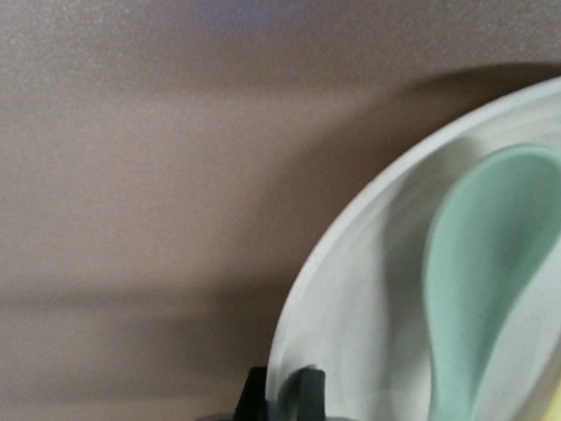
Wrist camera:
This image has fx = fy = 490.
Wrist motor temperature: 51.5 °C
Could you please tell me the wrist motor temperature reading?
The wrist motor temperature is 51.5 °C.
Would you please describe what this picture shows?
A pale green spoon rests in a white dish on a brownish surface, with black gripper fingers at the dish's rim and a bit of something yellow in the lower right corner.
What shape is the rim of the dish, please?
Curved, like part of a circle.
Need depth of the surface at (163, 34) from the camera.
125 mm.
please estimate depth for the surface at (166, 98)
131 mm.
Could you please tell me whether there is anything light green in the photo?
Yes, there is something light green in the photo.
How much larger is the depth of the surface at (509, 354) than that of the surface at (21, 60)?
30 mm.
